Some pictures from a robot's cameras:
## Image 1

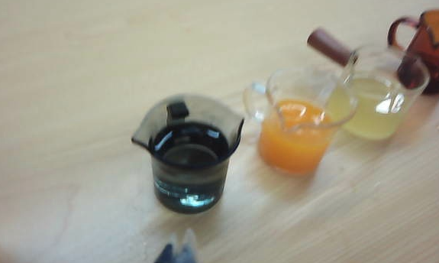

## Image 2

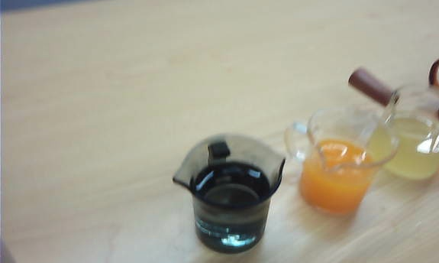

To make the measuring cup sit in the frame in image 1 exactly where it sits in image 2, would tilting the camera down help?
No.
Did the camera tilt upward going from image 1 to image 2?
Yes.
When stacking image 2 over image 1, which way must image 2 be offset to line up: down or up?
Up.
